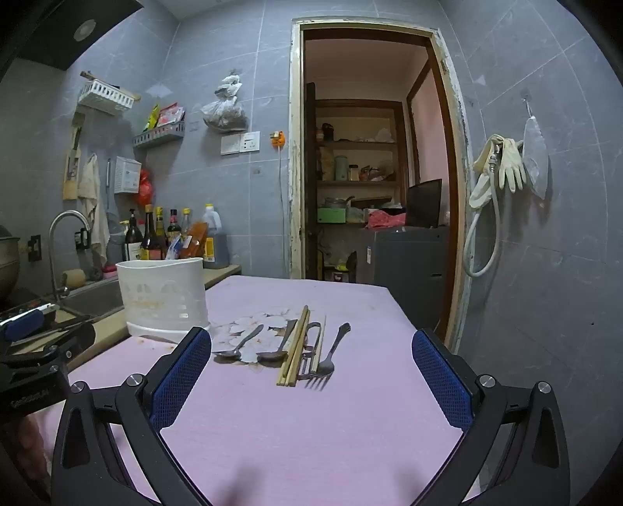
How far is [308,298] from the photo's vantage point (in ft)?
1.776

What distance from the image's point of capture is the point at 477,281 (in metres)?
0.830

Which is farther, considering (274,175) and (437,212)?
(437,212)

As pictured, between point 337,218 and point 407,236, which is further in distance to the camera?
point 337,218

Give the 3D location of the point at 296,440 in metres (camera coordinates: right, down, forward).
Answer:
(-0.011, 0.160, 0.168)

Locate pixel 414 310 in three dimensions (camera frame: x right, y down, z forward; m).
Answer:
(0.614, 0.296, 1.275)

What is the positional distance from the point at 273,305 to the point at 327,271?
162.8 cm

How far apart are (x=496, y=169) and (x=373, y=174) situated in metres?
1.511

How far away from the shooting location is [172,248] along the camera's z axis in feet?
2.630

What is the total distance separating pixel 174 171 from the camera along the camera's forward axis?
36.26 inches

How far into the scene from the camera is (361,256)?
62.13 inches

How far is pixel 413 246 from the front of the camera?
4.004ft

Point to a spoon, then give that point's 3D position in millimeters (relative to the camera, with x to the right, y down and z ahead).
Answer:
(238, 345), at (-104, 127, 330)

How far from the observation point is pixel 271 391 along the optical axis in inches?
9.31

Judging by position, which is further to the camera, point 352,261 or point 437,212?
point 352,261

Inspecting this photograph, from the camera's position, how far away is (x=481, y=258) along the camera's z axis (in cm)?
80.3

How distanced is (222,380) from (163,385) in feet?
0.722

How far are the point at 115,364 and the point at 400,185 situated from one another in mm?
2234

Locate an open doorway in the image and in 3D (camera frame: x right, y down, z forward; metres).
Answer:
[374,175], at (0.603, -0.776, 2.062)
